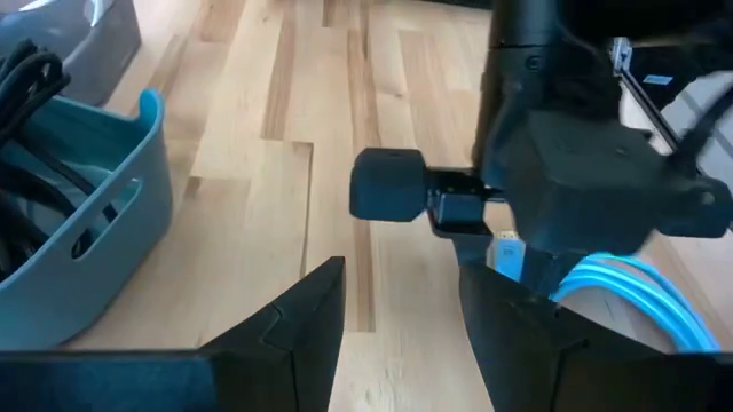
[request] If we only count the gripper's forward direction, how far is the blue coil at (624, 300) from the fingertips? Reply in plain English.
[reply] Roughly 0.138 metres.
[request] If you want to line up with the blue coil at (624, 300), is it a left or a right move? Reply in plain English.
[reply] I'd say right.
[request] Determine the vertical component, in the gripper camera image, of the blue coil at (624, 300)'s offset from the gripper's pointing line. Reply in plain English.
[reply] 0.101 metres down in the wrist view.
